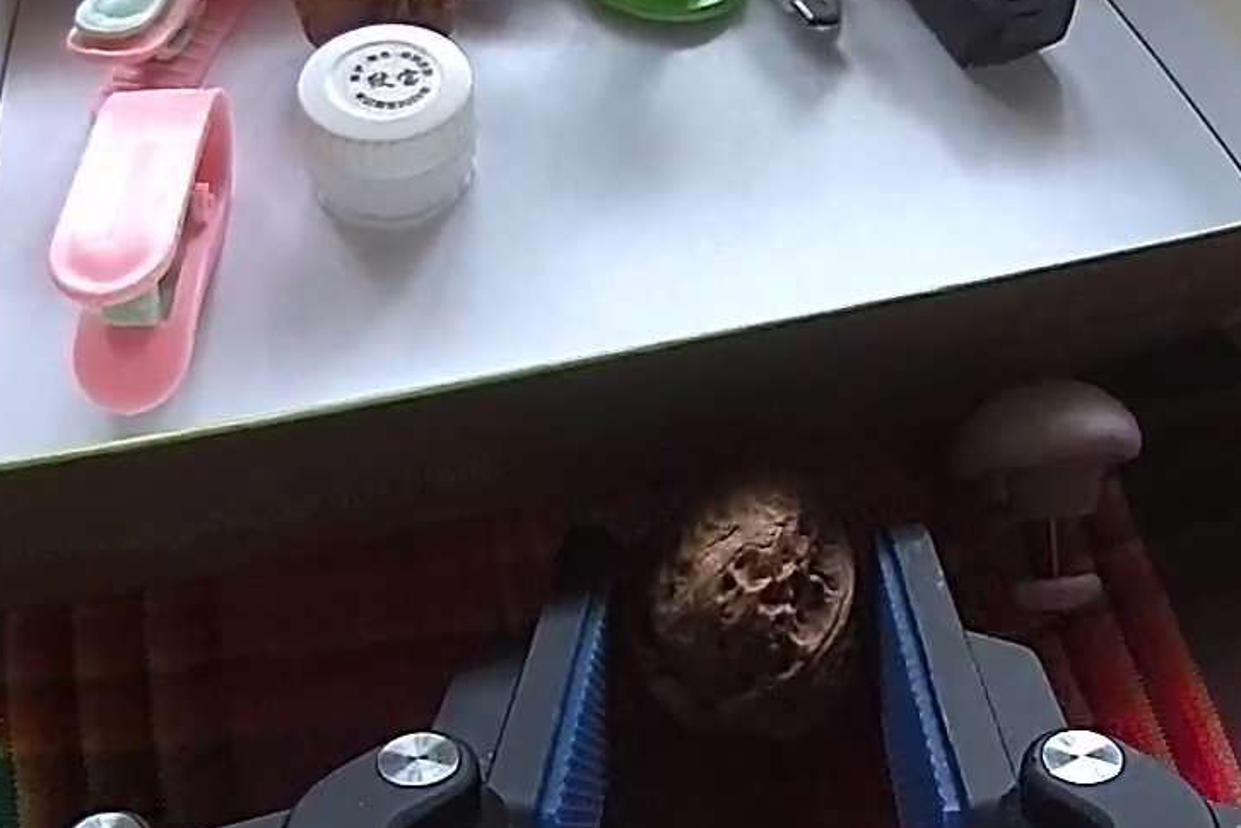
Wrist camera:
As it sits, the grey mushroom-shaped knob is 2.4 centimeters tall.
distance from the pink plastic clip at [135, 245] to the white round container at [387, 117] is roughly 4.2 centimeters
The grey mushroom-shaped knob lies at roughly 12.8 centimeters from the camera.
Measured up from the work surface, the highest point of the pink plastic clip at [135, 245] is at 2.8 centimeters.
